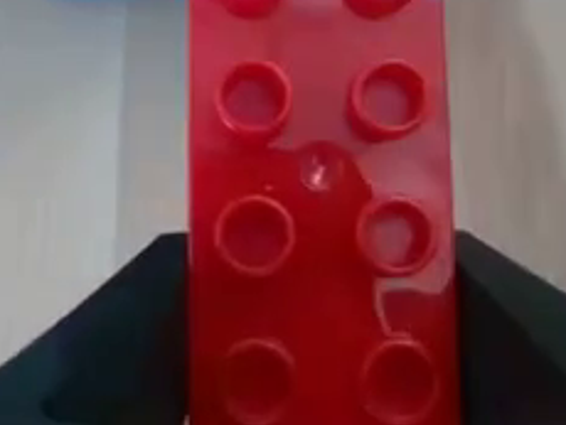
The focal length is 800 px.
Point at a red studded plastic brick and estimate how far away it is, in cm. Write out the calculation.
Pixel: (321, 313)
Edges: (190, 180), (449, 180)
Span in the image = 449 − 190 = 259 px
True span ≈ 3.0 cm
Depth = focal length × true span ÷ span in the image = 800 × 3.0 ÷ 259 = 9.3 cm
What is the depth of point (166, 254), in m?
0.10
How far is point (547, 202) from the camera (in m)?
0.22
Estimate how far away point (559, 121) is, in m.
0.23
